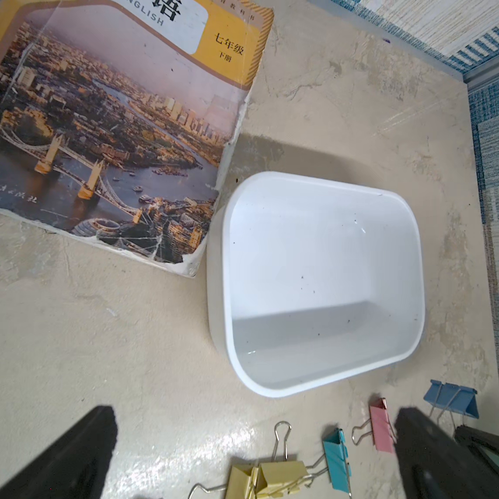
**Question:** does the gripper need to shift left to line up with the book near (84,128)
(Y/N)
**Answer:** Y

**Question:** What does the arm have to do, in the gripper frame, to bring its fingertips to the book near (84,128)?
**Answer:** 0.122 m left, 0.069 m up, 0.161 m forward

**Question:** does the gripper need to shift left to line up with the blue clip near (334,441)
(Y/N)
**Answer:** N

